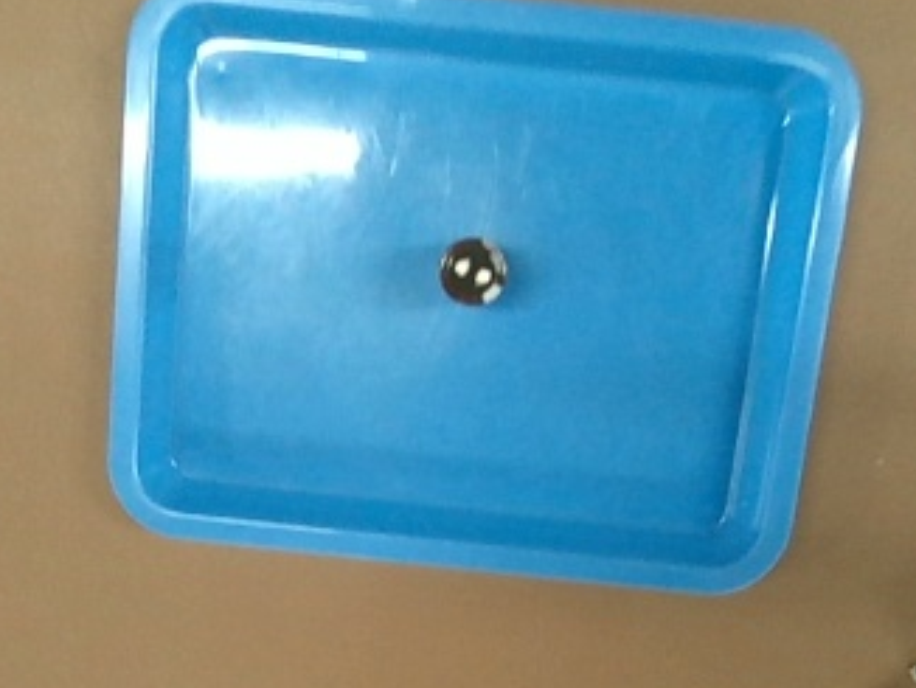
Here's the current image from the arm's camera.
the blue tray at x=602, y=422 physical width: 13.0 inches
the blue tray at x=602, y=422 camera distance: 21.6 inches
